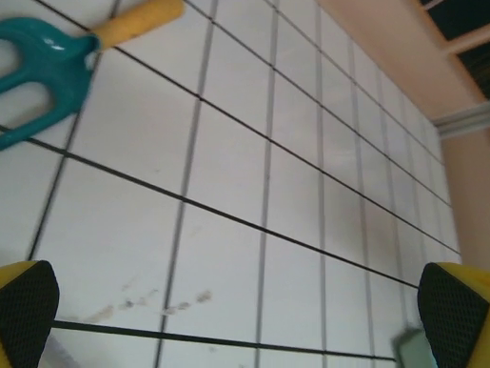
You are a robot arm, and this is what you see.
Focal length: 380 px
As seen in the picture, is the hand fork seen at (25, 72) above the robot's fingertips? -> yes
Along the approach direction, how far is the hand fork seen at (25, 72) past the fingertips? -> around 16.1 centimetres
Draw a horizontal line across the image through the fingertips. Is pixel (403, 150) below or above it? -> above
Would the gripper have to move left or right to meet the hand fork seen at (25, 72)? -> left
